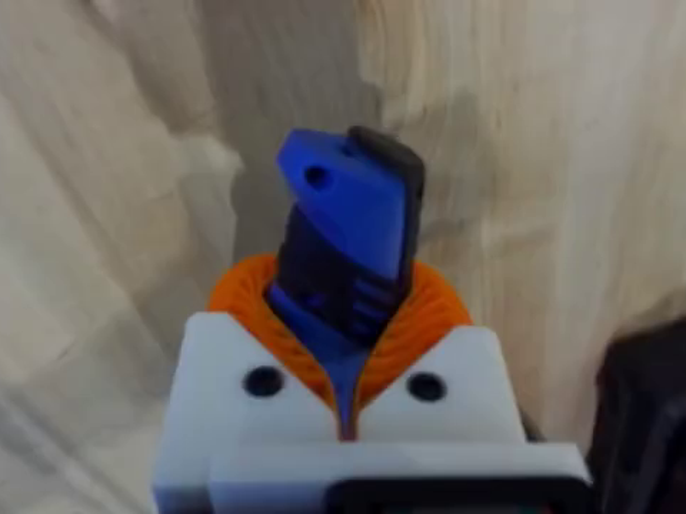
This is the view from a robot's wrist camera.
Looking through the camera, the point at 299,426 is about 13.1 centimeters away.
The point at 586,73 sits 24.2 centimeters from the camera.
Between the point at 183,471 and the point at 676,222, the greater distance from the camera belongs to the point at 676,222.
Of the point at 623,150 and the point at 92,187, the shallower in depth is the point at 92,187.
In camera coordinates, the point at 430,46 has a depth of 21.7 centimeters.
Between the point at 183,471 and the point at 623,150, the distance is 26.2 centimeters.
